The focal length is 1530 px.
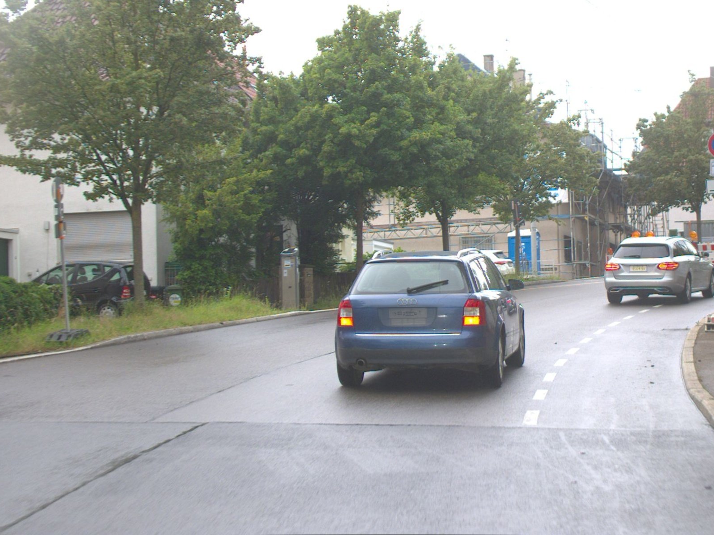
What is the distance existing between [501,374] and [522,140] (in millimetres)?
32317

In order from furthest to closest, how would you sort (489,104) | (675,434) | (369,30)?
1. (489,104)
2. (369,30)
3. (675,434)

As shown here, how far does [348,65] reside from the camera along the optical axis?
1561 inches

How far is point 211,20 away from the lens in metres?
29.8

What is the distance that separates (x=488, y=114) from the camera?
46.4 meters

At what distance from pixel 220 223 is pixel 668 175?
3319 cm

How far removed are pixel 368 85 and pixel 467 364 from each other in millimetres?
25325

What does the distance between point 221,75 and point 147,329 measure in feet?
18.9

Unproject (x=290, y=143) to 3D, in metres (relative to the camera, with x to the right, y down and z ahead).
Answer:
(-1.72, -3.18, 39.44)

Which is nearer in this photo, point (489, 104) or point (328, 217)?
point (328, 217)

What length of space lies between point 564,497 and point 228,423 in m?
4.50

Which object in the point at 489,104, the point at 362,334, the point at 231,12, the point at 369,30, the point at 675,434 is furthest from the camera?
the point at 489,104

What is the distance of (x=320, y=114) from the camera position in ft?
127

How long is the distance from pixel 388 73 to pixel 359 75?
776 mm

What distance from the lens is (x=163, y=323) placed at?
27.1m

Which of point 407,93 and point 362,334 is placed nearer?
point 362,334

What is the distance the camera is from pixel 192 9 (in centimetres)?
2800

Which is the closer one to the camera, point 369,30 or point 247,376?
point 247,376

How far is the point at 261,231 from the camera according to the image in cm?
4038

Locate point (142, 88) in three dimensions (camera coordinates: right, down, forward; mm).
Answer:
(-3739, -3108, 26655)

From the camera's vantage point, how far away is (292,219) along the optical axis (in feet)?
134

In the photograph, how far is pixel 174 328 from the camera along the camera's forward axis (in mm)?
26546

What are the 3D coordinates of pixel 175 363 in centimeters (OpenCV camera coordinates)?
(-234, 122, 1971)
